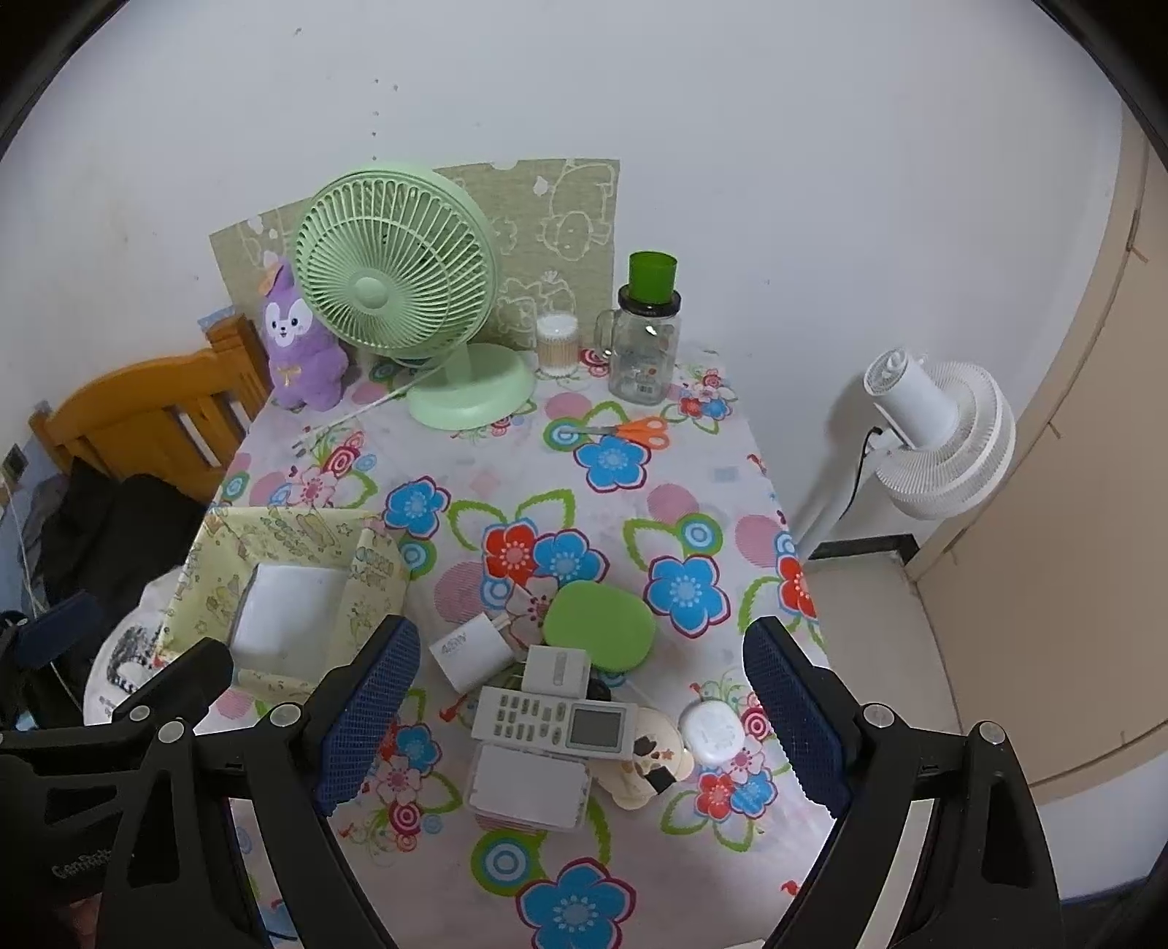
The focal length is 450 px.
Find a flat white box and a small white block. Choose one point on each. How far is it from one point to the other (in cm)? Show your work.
Flat white box: at (530, 787), depth ≈ 26.3 cm
Small white block: at (559, 669), depth ≈ 31.9 cm
Difference across the image ≈ 7.4 cm
Depth difference = 31.9 − 26.3 = 5.6 cm
Distance = √(difference across the image² + depth difference²) = √(7.4² + 5.6²) = 9.3 cm
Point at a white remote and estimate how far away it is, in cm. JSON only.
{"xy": [555, 723], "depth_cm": 29.8}
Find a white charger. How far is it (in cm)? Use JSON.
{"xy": [468, 650], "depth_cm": 33.1}
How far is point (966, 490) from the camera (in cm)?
47.8
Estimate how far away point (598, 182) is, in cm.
45.3
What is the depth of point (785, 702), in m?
0.087
